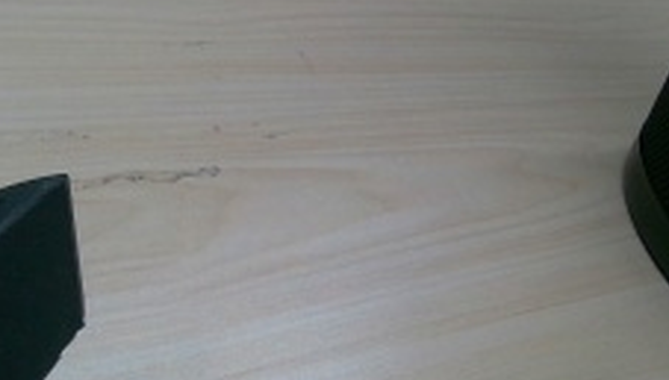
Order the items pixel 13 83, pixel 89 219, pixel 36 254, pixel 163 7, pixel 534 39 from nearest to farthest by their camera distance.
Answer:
pixel 36 254 < pixel 89 219 < pixel 13 83 < pixel 163 7 < pixel 534 39

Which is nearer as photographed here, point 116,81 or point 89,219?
point 89,219

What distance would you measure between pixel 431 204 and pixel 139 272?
0.100 meters

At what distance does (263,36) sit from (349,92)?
2.05 inches

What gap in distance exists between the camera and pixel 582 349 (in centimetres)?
18.7

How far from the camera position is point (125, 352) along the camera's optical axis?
0.513 feet

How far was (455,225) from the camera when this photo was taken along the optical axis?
21.6cm

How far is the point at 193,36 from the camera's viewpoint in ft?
0.896

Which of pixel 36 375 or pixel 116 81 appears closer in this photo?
pixel 36 375

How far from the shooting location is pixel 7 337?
7.2 cm

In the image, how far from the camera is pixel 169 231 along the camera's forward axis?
188 millimetres

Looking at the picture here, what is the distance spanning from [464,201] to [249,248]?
0.081m

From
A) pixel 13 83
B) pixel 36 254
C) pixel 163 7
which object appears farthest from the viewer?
pixel 163 7

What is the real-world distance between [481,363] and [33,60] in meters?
0.190

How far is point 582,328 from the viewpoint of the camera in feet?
0.631

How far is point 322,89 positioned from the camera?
26.2cm

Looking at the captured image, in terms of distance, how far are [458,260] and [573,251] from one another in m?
0.044

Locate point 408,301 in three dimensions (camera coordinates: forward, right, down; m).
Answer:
(0.186, 0.021, 0.032)

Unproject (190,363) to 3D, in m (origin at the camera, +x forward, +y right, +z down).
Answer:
(0.158, -0.035, 0.042)

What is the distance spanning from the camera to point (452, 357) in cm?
17.5

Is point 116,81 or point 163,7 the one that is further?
point 163,7

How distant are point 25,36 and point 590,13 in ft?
1.051

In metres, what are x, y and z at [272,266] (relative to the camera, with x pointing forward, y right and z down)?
(0.186, -0.018, 0.022)
